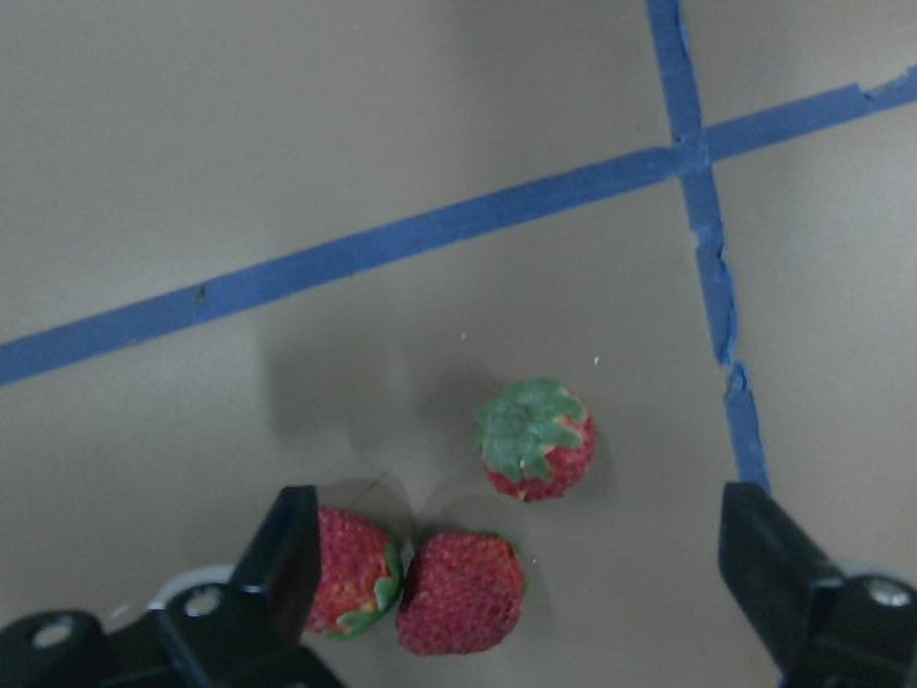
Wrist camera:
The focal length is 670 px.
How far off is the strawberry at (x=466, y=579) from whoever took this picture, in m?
0.172 m

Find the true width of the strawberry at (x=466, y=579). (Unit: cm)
3.1 cm

